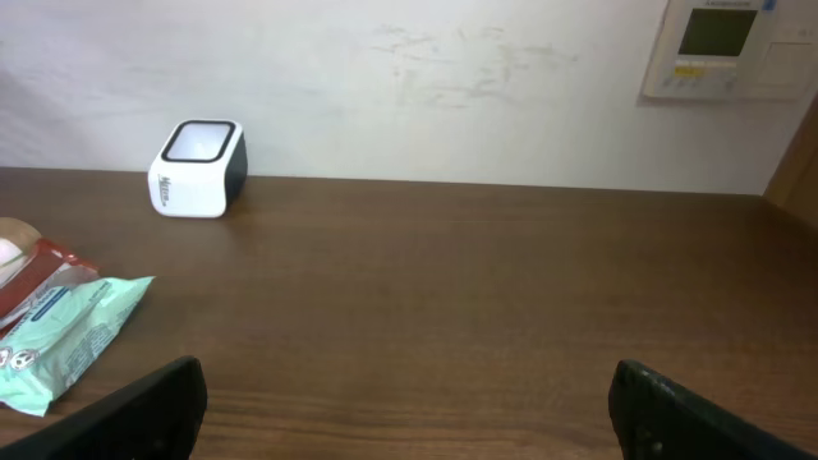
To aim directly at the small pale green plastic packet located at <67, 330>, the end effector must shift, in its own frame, down.
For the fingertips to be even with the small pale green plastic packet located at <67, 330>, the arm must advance 15.3 centimeters.
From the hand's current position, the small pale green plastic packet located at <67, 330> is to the left.
